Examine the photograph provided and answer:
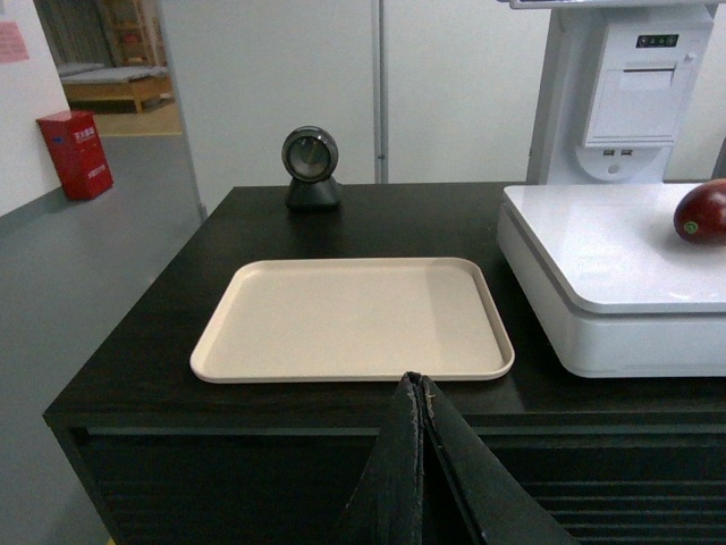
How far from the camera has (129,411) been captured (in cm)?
39.1

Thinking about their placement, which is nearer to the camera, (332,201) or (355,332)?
(355,332)

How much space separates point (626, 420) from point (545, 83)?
0.489 metres

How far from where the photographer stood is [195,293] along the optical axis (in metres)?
0.555

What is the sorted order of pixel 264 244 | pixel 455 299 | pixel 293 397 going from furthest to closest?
1. pixel 264 244
2. pixel 455 299
3. pixel 293 397

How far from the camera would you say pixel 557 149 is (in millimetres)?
641

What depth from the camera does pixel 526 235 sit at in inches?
19.30

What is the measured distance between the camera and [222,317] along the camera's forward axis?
19.58 inches

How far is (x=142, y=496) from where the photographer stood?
42.8 cm

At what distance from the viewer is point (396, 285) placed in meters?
0.550

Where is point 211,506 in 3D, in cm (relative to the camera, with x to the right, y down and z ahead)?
(-15.3, 21.2, 43.1)

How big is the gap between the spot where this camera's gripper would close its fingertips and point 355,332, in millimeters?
377

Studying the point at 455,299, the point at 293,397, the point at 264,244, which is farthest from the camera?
the point at 264,244

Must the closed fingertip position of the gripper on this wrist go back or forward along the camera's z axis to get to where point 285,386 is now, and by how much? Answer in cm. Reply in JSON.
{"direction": "forward", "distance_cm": 31.3}

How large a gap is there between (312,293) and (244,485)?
0.722 feet

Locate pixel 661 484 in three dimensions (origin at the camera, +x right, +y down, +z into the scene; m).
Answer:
(0.259, 0.180, 0.405)

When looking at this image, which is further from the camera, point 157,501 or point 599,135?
point 599,135

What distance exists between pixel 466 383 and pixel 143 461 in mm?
299

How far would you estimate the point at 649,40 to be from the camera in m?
0.542

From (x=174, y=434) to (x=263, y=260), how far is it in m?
0.282

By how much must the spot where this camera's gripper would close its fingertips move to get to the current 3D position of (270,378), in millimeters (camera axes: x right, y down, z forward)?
(-100, 63, 310)

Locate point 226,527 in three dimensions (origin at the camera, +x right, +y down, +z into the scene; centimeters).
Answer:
(-14.2, 23.8, 44.3)

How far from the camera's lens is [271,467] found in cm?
40.5

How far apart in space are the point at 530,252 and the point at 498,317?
0.077 meters

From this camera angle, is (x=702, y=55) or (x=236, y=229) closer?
(x=702, y=55)

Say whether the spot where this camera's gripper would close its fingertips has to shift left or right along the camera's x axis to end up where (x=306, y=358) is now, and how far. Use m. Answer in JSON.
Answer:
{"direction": "left", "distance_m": 0.072}

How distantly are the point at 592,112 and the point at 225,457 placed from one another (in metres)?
0.584
